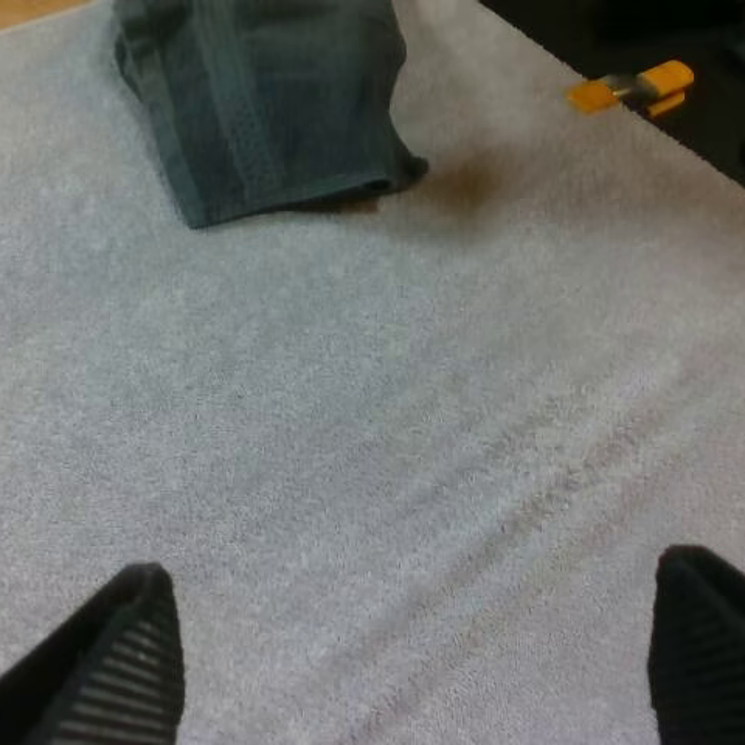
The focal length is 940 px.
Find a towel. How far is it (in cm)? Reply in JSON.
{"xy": [267, 101], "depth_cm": 57.3}
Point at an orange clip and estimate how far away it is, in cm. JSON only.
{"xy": [634, 86], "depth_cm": 74.6}
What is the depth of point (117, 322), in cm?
51.4
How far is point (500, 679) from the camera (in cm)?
43.1
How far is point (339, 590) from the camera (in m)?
0.442
